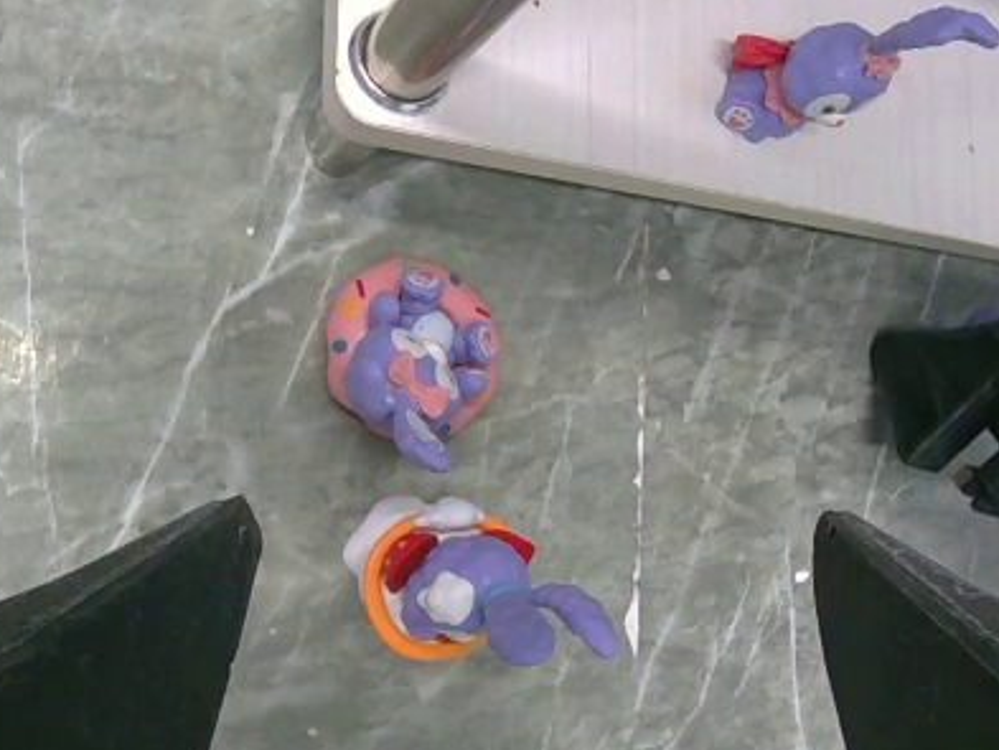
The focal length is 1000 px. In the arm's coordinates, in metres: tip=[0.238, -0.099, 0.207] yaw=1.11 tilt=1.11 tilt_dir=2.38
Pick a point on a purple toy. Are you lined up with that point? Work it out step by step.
Purple toy: at (817, 77)
Where the gripper would land, going straight down: (237, 540)
Offset right in the image ≈ 0.145 m
Offset up in the image ≈ 0.146 m
Image right, in the arm's axes = (cos(yaw), sin(yaw)) = (cos(1.11), sin(1.11)) = (0.445, 0.896)
Image up, in the arm's axes = (-sin(yaw), cos(yaw)) = (-0.896, 0.445)
Move = offset right * image right + offset up * image up = 0.145 * (0.445, 0.896) + 0.146 * (-0.896, 0.445) = (-0.066, 0.195) m
Goal = tip + move = (0.238, -0.099) + (-0.066, 0.195) = (0.172, 0.096) m
Distance to move = sqrt((-0.066)^2 + 0.195^2) = 0.206 m
Lined up (within 0.02 m)? 0.206 >= 0.02, so no
